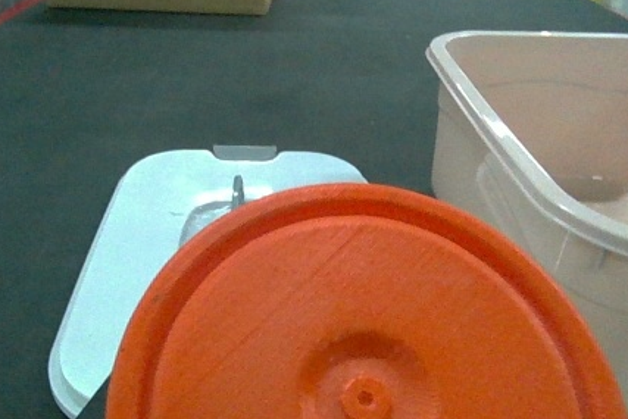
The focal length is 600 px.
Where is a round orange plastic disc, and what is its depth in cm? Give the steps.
Pixel: (353, 371)
Opposite edges: (115, 366), (606, 366)
Apparent size = 606 − 115 = 491 px
Physical size ≈ 5.3 cm
Depth = focal length × physical size / apparent size = 600 × 5.3 / 491 = 6.5 cm
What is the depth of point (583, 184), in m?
0.549
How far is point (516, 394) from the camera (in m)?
0.064
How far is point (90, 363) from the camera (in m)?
0.366
